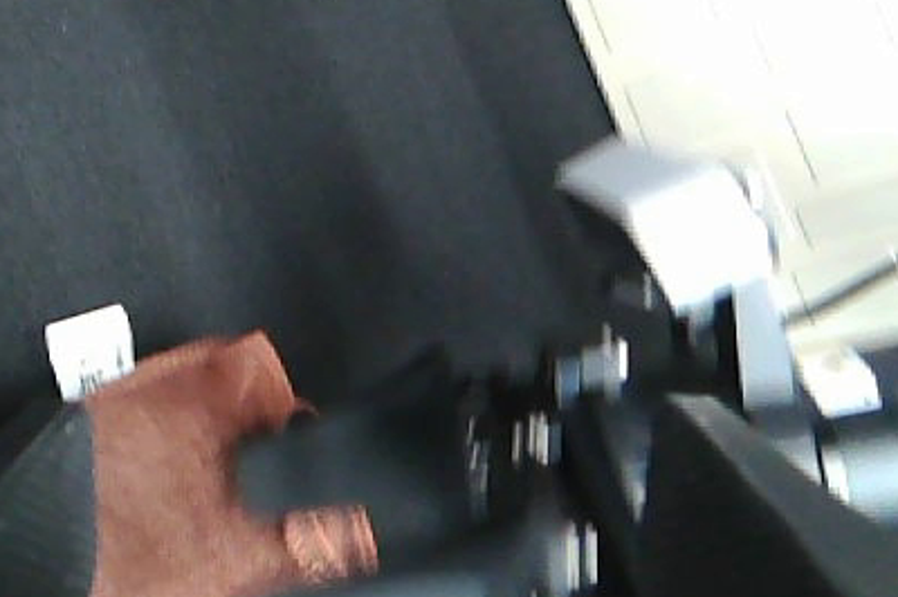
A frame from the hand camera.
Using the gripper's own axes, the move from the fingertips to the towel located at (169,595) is 5.7cm left, 16.0cm down and 16.7cm forward.
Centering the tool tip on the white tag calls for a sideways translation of 8.4cm left.
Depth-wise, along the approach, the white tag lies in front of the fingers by 20.4cm.
